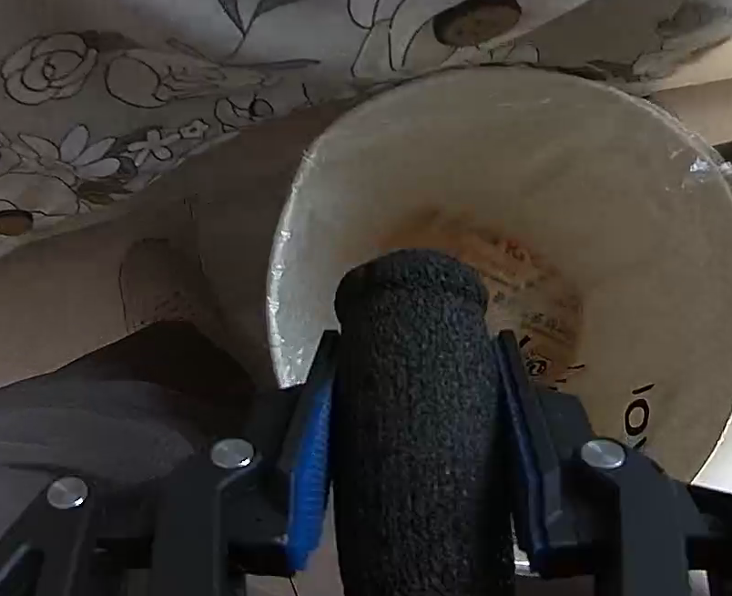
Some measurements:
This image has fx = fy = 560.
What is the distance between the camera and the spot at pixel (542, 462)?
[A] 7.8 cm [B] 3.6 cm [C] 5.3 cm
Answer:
[A] 7.8 cm
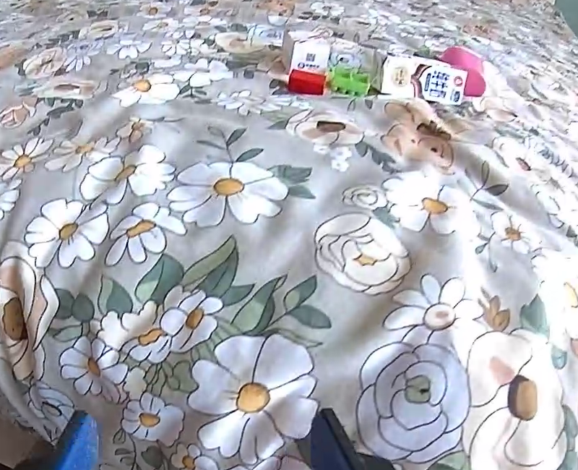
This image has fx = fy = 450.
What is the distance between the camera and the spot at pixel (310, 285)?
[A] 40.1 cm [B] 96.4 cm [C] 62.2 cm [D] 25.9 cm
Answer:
[D] 25.9 cm
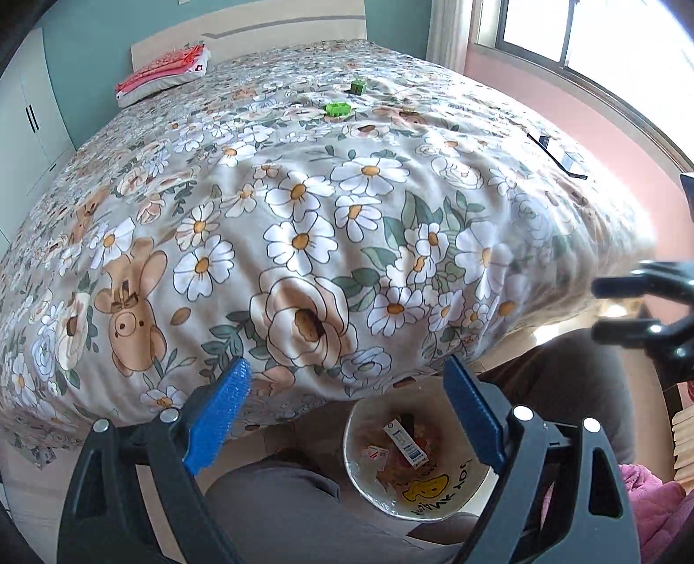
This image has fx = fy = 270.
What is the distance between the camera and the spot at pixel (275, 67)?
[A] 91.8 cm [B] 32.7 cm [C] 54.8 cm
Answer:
[A] 91.8 cm
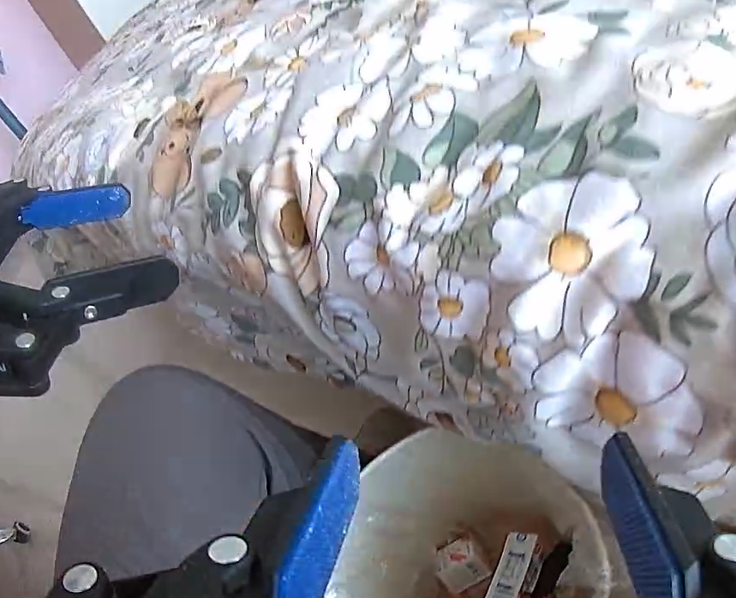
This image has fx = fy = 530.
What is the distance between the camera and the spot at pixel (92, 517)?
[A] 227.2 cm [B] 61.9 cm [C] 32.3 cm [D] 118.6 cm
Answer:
[C] 32.3 cm
